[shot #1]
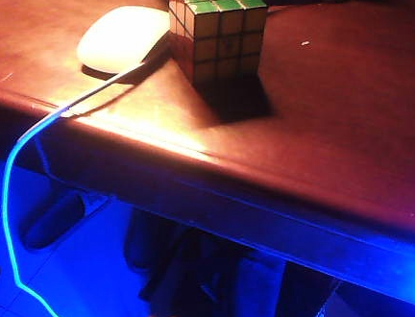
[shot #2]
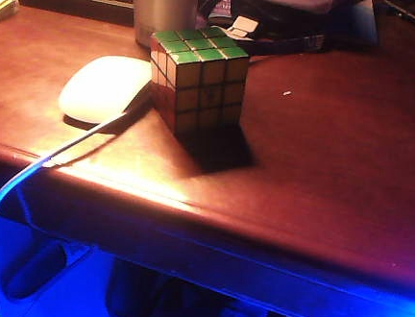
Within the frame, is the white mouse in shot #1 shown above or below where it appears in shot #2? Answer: above
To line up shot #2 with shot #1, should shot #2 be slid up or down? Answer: up
